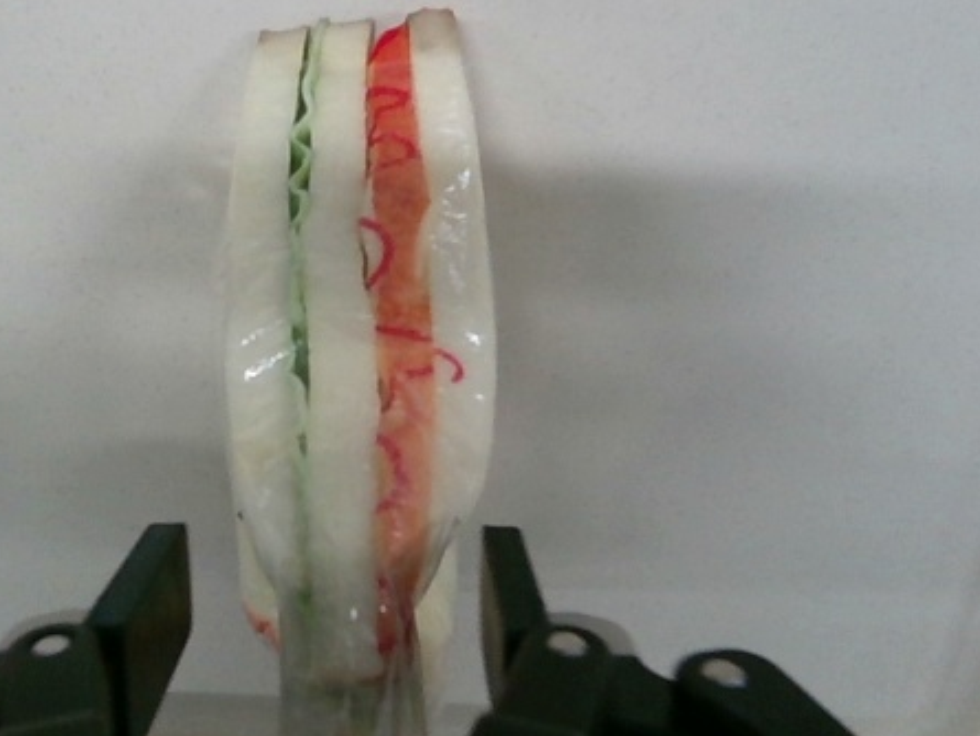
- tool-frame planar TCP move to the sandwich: Right by 0.5 centimeters / up by 4.2 centimeters
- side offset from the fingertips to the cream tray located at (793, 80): Right by 10.7 centimeters
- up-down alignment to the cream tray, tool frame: Up by 9.5 centimeters
